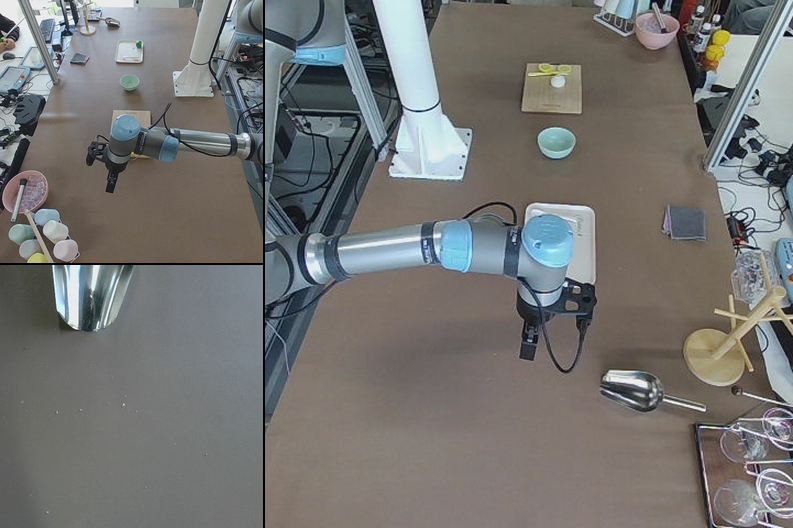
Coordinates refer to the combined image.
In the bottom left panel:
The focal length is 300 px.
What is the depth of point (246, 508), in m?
0.381
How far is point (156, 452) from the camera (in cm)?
36.9
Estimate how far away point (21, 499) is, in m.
0.363
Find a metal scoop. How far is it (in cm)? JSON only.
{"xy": [92, 294], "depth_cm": 32.6}
